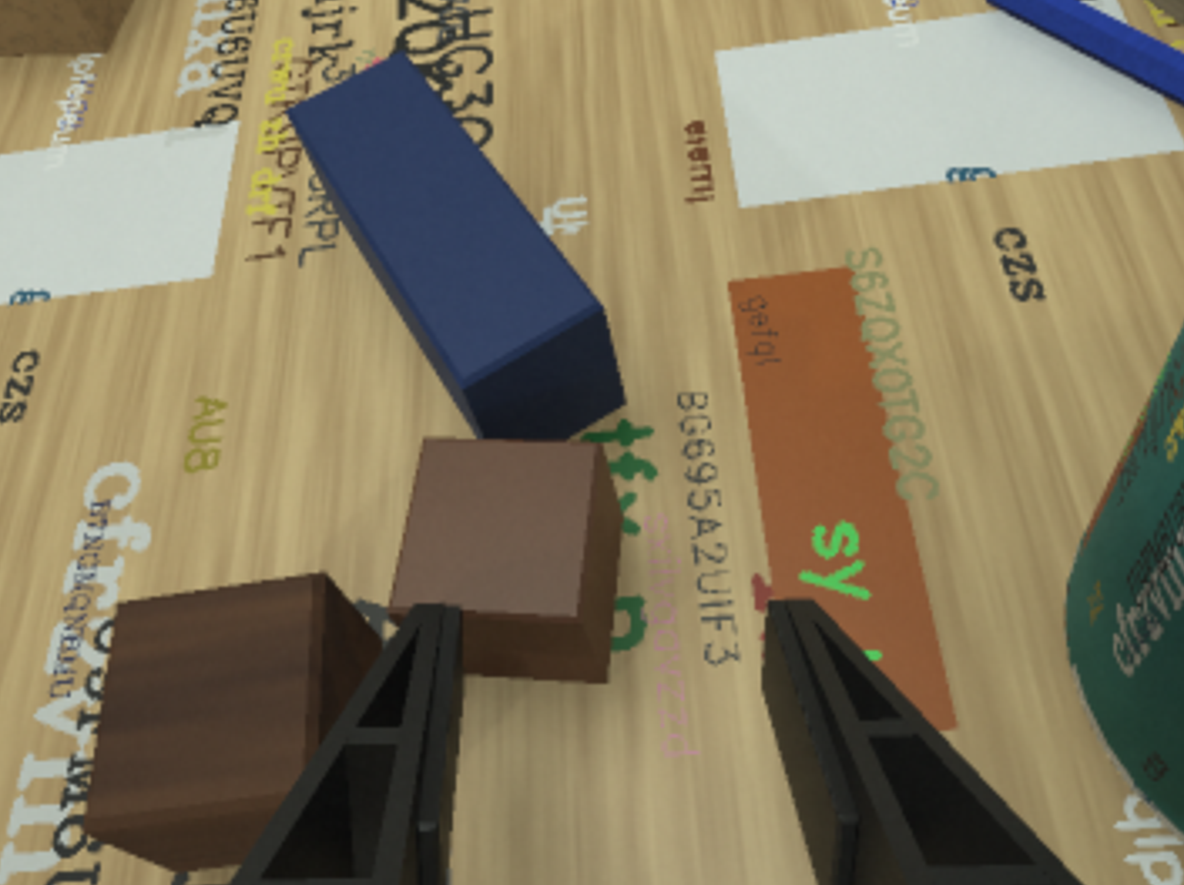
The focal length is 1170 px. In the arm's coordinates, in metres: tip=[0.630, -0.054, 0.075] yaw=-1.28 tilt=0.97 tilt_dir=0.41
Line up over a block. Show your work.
Block: at (518, 554)
Going straight down, the gripper lands at: (631, 692)
Gap right in the picture ~ -0.011 m
Gap up in the picture ~ 0.012 m
Picture right, in the arm's axes = (cos(yaw), sin(yaw)) = (cos(-1.28), sin(-1.28)) = (0.287, -0.958)
Picture up, in the arm's axes = (-sin(yaw), cos(yaw)) = (0.958, 0.287)
Move = gap right * picture right + gap up * picture up = -0.011 * (0.287, -0.958) + 0.012 * (0.958, 0.287) = (0.008, 0.014) m
New position = tip + move = (0.630, -0.054) + (0.008, 0.014) = (0.638, -0.040) m
Length of the move = sqrt(0.008**2 + 0.014**2) = 0.016 m
Lined up to begin with (within 0.02 m)? 0.016 < 0.02, so yes
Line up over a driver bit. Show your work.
Driver bit: at (1138, 55)
Going straight down, the gripper lands at: (631, 692)
Gap right in the picture ~ 0.103 m
Gap up in the picture ~ 0.109 m
Picture right, in the arm's axes = (cos(yaw), sin(yaw)) = (cos(-1.28), sin(-1.28)) = (0.287, -0.958)
Picture up, in the arm's axes = (-sin(yaw), cos(yaw)) = (0.958, 0.287)
Move = gap right * picture right + gap up * picture up = 0.103 * (0.287, -0.958) + 0.109 * (0.958, 0.287) = (0.134, -0.067) m
New position = tip + move = (0.630, -0.054) + (0.134, -0.067) = (0.764, -0.121) m
Length of the move = sqrt(0.134**2 + (-0.067)**2) = 0.150 m
Lined up to begin with (within 0.02 m)? 0.150 >= 0.02, so no
